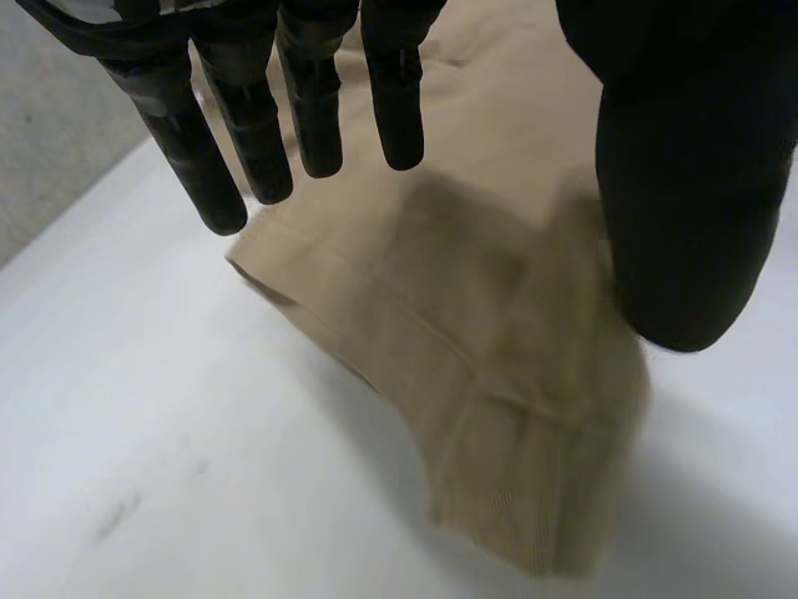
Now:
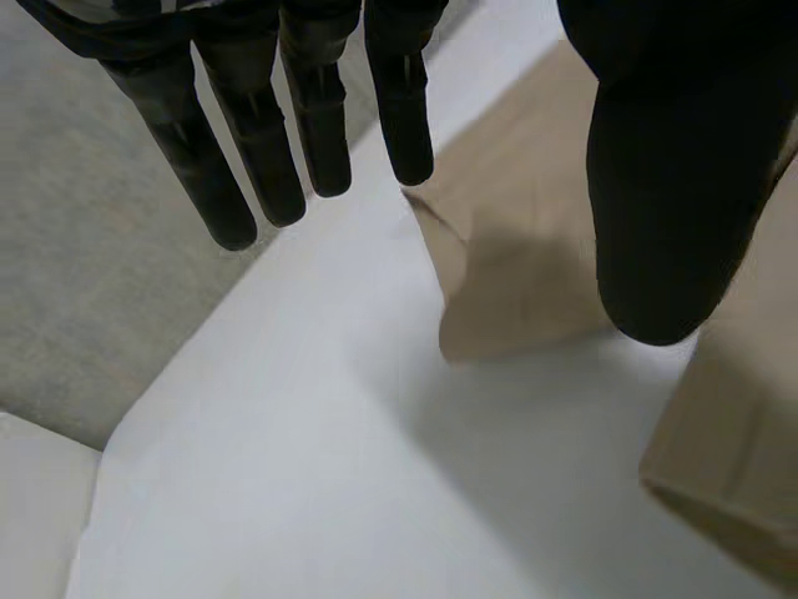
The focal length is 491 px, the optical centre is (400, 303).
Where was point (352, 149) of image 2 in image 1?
hidden
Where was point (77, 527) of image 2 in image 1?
out of view
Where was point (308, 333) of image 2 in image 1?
[99, 260]
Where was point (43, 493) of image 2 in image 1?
out of view
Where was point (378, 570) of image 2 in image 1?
[101, 405]
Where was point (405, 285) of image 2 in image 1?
[178, 221]
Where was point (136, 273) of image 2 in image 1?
out of view
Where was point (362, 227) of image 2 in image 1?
[163, 177]
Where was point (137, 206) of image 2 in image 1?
out of view
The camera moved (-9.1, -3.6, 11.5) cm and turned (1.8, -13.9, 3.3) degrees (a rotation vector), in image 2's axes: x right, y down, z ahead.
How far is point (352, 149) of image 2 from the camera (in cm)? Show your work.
In image 1: hidden, so can't triangulate
Depth ≈ 63.6 cm
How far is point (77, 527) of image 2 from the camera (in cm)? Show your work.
In image 1: out of view, so can't triangulate
Depth ≈ 49.0 cm
